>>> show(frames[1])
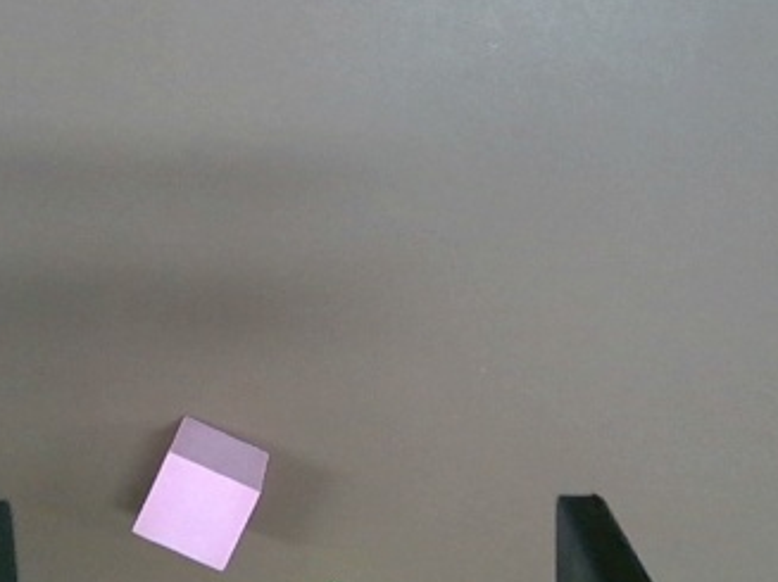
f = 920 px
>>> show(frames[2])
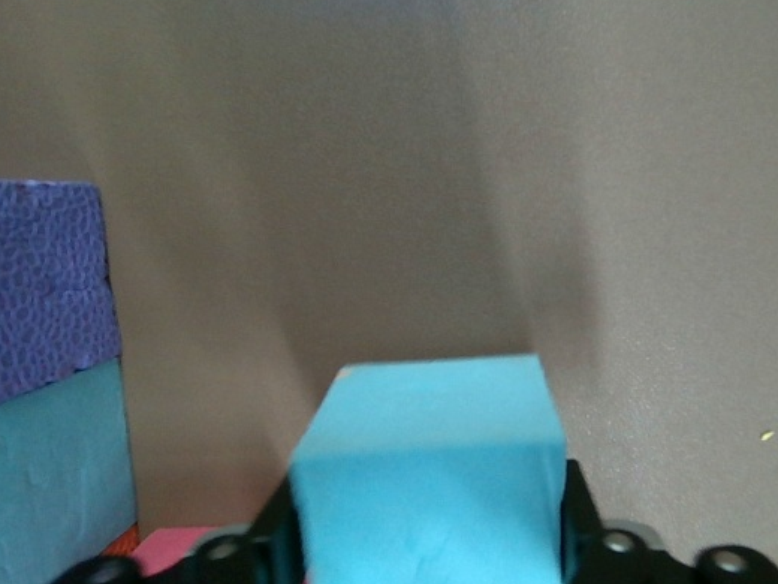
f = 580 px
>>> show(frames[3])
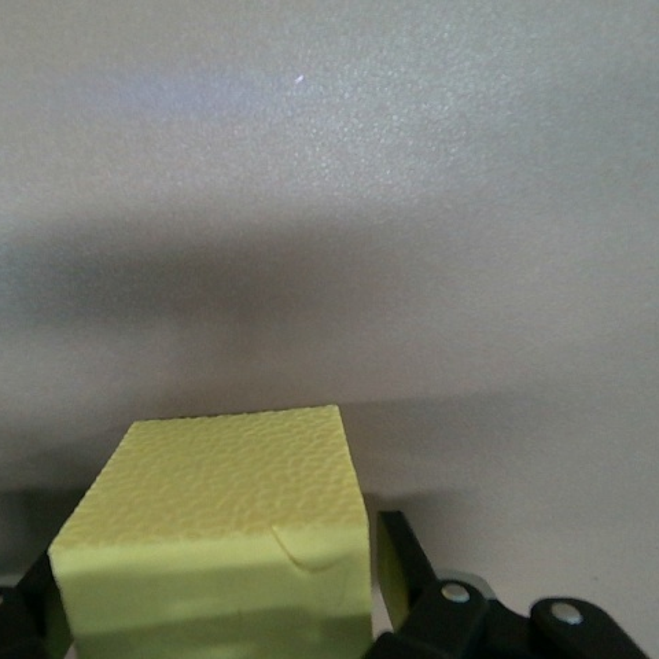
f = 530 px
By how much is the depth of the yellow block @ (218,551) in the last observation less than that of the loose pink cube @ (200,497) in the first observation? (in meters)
0.474 m
